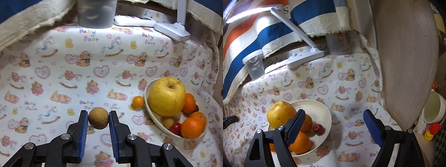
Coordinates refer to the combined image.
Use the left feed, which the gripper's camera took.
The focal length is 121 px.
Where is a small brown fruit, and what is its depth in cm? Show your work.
Location: (98, 118)
Endpoints: (98, 107), (98, 130)
Size in the image = 130 − 107 = 23 px
Physical size ≈ 2.4 cm
Distance from the camera = focal length × physical size / size in the image = 121 × 2.4 / 23 = 12.6 cm
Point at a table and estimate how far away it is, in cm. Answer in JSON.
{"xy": [58, 89], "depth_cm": 26.9}
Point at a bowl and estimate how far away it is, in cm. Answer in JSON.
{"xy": [148, 109], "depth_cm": 22.0}
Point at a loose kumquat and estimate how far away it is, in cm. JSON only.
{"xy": [138, 102], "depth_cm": 24.6}
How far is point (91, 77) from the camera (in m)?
0.273
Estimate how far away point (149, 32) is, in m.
0.243
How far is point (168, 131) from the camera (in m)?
0.179
